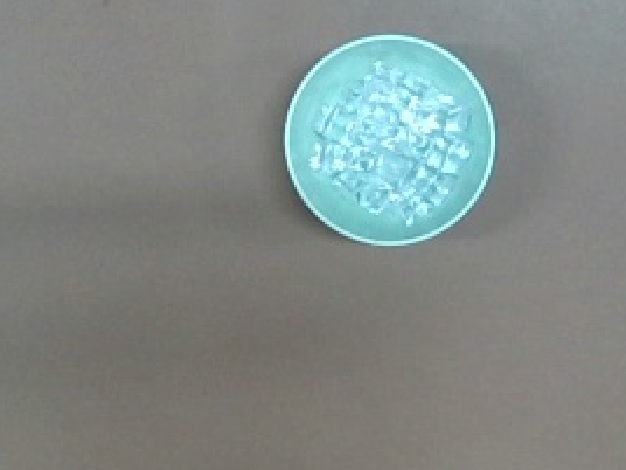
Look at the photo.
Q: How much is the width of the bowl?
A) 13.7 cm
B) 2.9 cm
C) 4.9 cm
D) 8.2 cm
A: A
